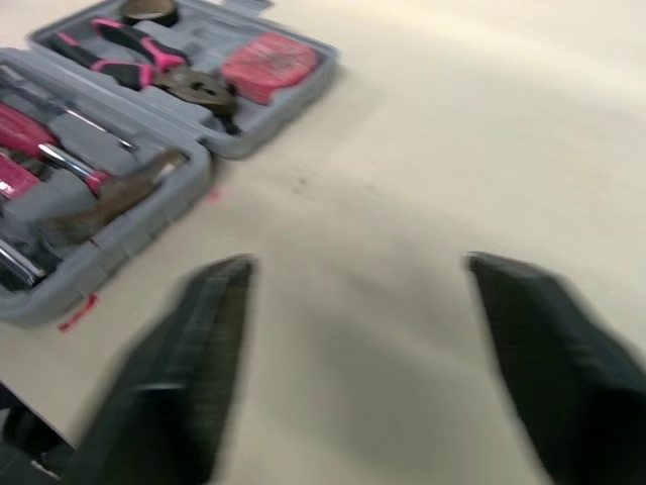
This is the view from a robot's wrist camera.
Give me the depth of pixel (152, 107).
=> Roughly 0.232 metres.
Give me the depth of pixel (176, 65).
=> Roughly 0.260 metres.
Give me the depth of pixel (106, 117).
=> Roughly 0.231 metres.
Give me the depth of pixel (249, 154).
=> Roughly 0.227 metres.
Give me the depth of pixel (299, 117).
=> Roughly 0.245 metres.
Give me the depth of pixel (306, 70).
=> Roughly 0.251 metres.
